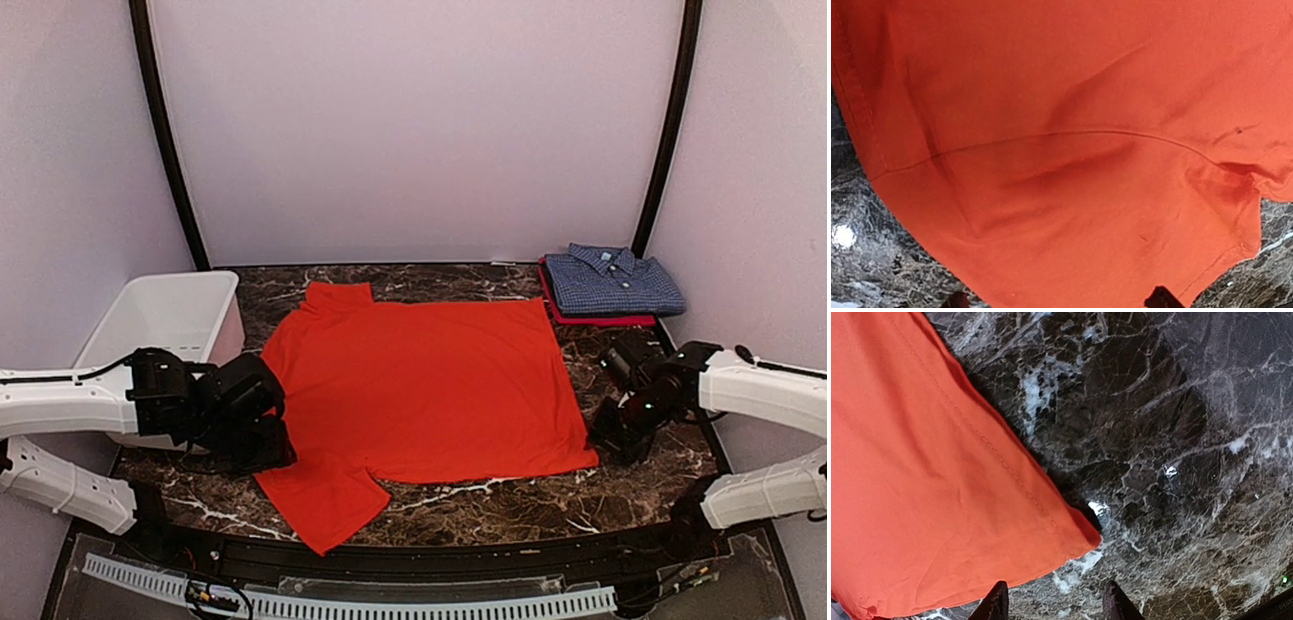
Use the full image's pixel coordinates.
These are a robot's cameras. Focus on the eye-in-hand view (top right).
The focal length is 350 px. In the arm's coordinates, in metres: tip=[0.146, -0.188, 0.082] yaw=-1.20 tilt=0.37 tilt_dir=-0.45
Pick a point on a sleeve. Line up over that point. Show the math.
Sleeve: at (1081, 183)
Going straight down, the gripper lands at: (1018, 217)
Offset right in the picture ≈ 0.030 m
Offset up in the picture ≈ 0.014 m
Picture right, in the arm's axes = (cos(yaw), sin(yaw)) = (cos(-1.20), sin(-1.20)) = (0.362, -0.932)
Picture up, in the arm's axes = (-sin(yaw), cos(yaw)) = (0.932, 0.362)
Move = offset right × picture right + offset up × picture up = 0.030 × (0.362, -0.932) + 0.014 × (0.932, 0.362) = (0.024, -0.023) m
Target = tip + move = (0.146, -0.188) + (0.024, -0.023) = (0.170, -0.211) m
Distance to move = √(0.024² + (-0.023)²) = 0.033 m
Lined up to begin with (within 0.02 m)? 0.033 ≥ 0.02, so no
